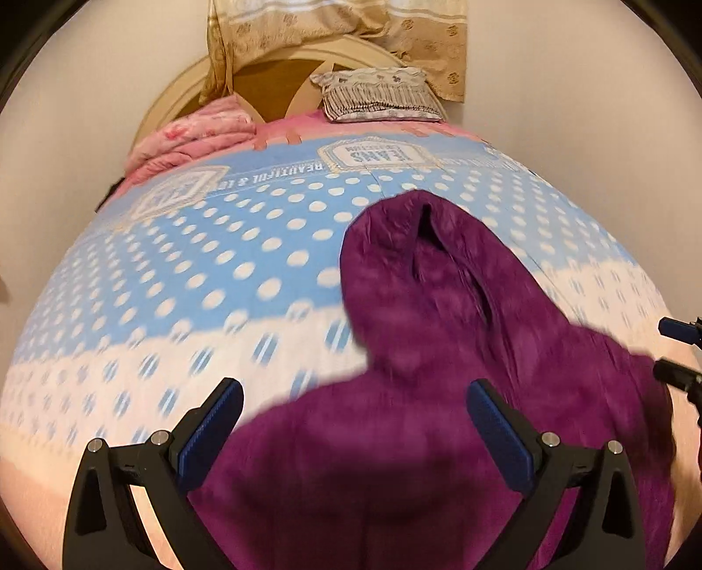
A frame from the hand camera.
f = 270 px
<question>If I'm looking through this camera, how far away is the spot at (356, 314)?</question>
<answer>10.2in.</answer>
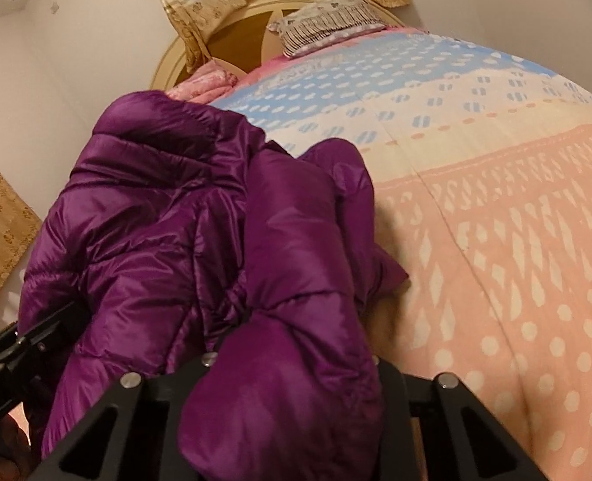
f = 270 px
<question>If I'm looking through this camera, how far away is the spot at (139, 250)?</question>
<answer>4.3in.</answer>
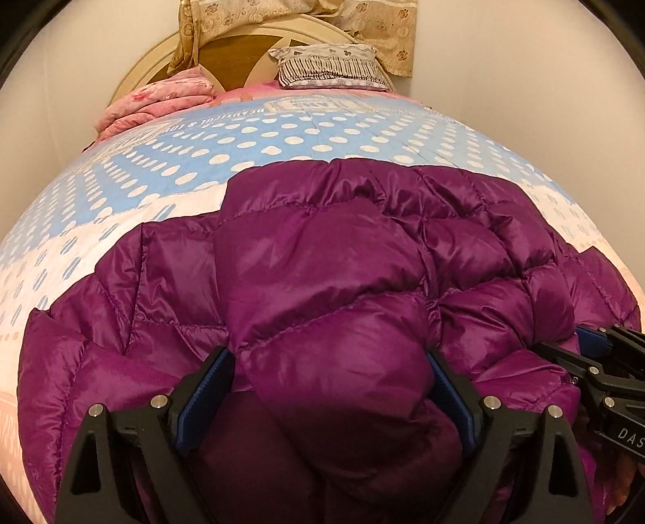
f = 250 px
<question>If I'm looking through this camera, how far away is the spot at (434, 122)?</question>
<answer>22.3in.</answer>
